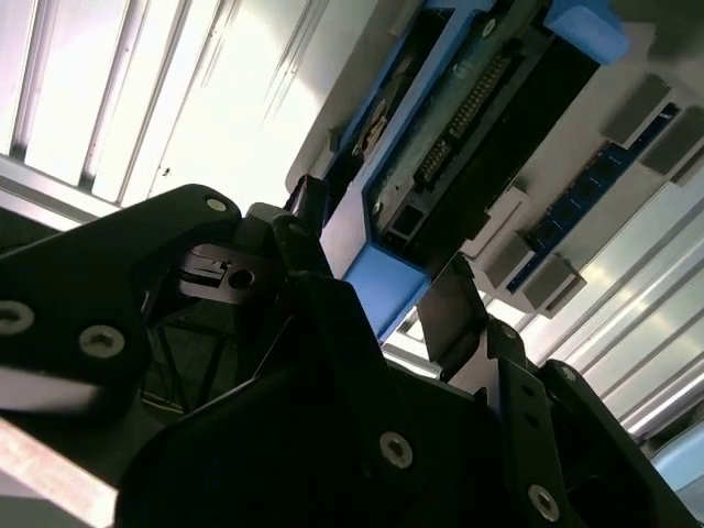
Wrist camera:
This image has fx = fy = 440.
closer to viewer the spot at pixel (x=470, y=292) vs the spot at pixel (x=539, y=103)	spot at pixel (x=539, y=103)
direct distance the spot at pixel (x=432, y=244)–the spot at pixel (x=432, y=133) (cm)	3.0
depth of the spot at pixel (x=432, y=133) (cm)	11.6
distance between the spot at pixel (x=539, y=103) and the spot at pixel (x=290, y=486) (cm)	9.7
